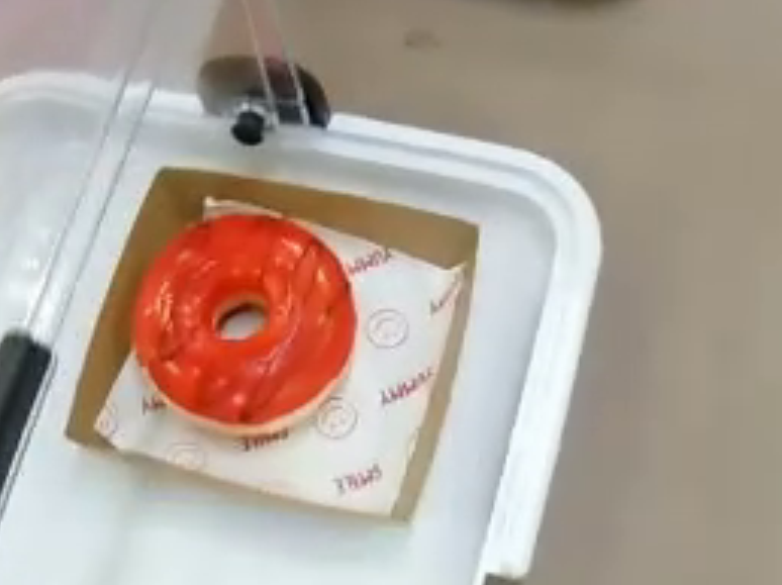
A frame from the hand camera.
**Question:** From this photo, how wide is the red-glazed donut? Give it in cm. Roughly is fine. Just the number.
**Answer:** 9

**Question:** How far is the red-glazed donut from me, looking through this camera? Give it in cm. Roughly is fine. Just the number.
**Answer:** 43

